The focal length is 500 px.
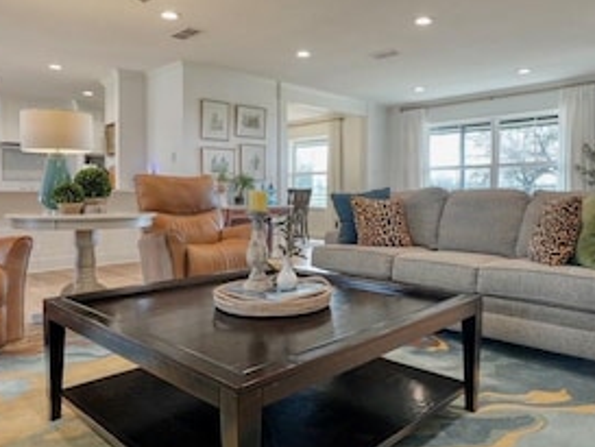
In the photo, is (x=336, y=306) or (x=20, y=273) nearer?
(x=336, y=306)

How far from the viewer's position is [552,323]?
246 centimetres

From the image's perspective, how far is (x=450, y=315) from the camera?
1.83 m

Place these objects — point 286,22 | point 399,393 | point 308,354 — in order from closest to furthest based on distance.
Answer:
point 308,354 < point 399,393 < point 286,22

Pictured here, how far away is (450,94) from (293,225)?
5.80m

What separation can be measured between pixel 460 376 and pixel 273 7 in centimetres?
296

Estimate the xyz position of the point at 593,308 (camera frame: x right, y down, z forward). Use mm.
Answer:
(1385, 389, 2314)

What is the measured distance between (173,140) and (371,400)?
15.0 feet

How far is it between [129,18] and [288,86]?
282 centimetres

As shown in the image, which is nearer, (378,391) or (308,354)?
(308,354)

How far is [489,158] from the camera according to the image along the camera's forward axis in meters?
7.33

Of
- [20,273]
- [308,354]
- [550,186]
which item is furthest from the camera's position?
[550,186]

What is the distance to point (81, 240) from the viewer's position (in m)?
3.54

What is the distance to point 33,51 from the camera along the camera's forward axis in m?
5.12

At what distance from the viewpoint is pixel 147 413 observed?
1.71m

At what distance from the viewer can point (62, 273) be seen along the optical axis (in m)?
5.34

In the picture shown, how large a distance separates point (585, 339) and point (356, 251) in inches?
58.3

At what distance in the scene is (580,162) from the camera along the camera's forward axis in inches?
243

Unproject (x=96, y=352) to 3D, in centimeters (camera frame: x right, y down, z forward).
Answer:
(-105, 67, 274)

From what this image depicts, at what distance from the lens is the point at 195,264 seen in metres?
3.42

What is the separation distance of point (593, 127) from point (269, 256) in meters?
5.68

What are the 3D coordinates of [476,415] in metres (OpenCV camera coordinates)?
(0.70, 0.73, 1.96)

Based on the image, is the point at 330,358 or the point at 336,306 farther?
the point at 336,306
